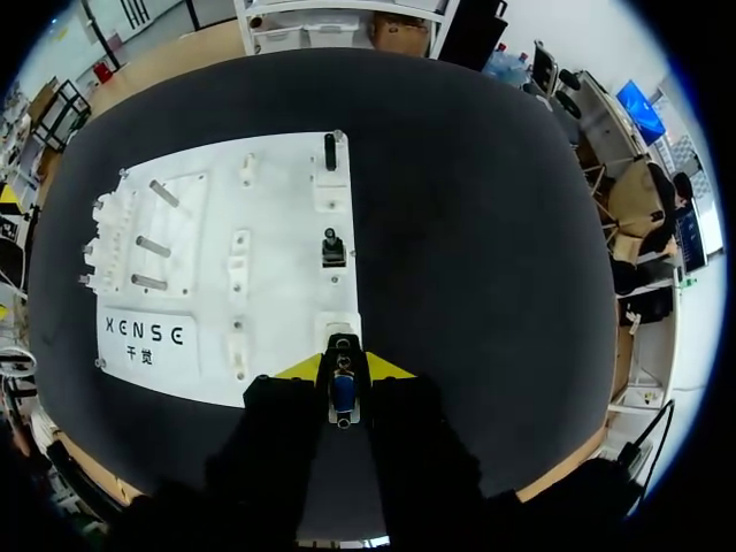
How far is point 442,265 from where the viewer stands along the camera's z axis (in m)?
0.204

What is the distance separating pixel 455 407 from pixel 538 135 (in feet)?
1.374

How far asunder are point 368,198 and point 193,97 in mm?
311

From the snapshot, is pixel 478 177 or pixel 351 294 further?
pixel 478 177

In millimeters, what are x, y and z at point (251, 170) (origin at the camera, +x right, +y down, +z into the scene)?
(-93, -89, 193)

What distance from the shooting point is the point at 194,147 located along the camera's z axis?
0.207 meters

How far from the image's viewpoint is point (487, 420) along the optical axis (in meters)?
0.177

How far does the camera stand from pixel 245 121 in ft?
0.726

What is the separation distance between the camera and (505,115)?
0.267 m

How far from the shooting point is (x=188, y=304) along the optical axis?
6.81 inches

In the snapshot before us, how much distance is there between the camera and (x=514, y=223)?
22.2 cm

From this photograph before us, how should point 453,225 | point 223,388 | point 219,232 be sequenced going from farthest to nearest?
point 453,225 → point 219,232 → point 223,388

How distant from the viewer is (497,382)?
0.186 m

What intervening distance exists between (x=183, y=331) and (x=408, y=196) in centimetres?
23.7

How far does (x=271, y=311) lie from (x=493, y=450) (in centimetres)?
26.3

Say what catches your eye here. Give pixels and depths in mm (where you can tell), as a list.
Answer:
- small black plug [343,391]: 91 mm
- white block [338,330]

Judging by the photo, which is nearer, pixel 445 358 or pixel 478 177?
pixel 445 358

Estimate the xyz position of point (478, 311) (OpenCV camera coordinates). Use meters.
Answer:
(0.113, 0.038, 0.199)
